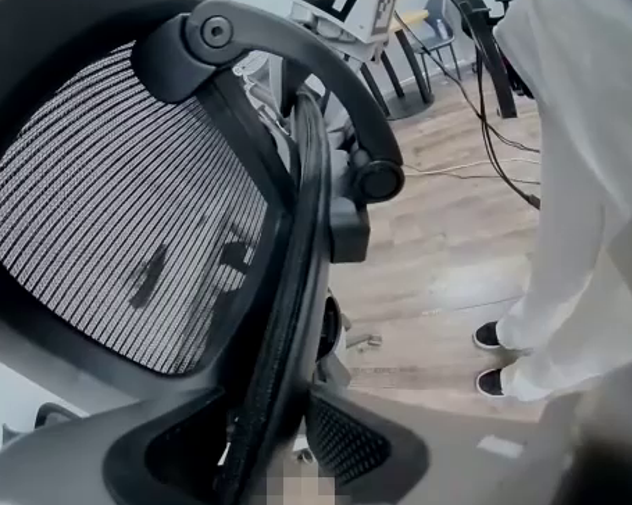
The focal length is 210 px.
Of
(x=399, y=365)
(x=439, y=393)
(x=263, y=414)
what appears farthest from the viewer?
(x=399, y=365)

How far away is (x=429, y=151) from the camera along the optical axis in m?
1.383

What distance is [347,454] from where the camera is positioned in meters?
0.064

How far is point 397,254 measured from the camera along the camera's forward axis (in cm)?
113.0

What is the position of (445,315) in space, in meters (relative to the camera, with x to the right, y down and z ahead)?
(0.552, 0.245, 0.819)

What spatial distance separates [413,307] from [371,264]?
0.347 m

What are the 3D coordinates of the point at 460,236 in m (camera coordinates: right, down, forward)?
(0.701, -0.093, 0.967)

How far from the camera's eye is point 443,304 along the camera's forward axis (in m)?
0.848

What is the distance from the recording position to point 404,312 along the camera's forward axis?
0.931 meters

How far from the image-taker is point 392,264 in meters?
1.117

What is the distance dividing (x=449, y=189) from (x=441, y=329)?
79.6cm

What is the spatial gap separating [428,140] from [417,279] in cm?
110.6

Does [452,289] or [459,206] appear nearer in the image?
[452,289]

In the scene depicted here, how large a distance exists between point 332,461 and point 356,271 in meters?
1.172

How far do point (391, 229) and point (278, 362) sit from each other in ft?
4.121

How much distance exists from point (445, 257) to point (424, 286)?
0.564ft

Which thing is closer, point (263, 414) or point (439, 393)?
point (263, 414)

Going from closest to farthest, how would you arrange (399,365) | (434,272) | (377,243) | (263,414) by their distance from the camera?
1. (263,414)
2. (399,365)
3. (434,272)
4. (377,243)

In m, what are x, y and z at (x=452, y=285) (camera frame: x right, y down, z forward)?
(0.602, 0.125, 0.870)

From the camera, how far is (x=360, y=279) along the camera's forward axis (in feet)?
3.854

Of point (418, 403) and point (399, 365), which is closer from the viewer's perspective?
point (418, 403)

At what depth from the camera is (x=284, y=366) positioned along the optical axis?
0.090 metres

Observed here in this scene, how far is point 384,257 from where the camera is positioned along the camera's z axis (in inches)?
46.00
